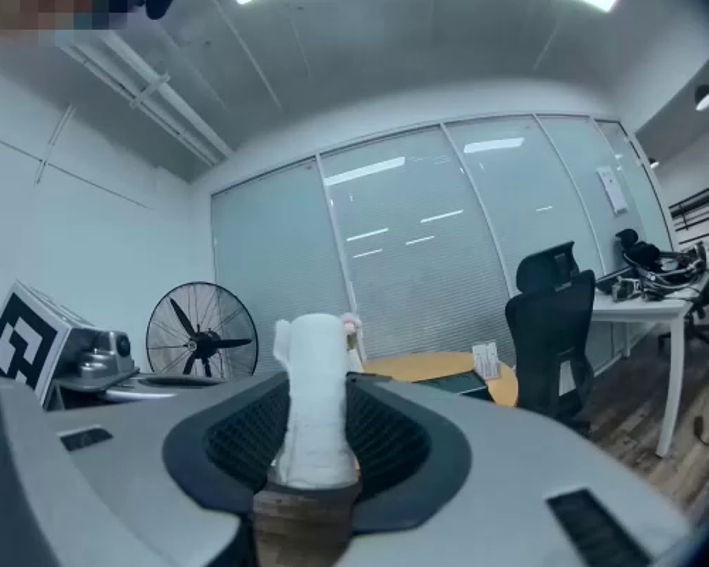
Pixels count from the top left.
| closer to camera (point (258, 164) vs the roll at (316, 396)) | the roll at (316, 396) |
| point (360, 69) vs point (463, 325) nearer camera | point (463, 325) |
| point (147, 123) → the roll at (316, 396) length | 2.85 m |
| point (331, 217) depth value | 1.60 m |
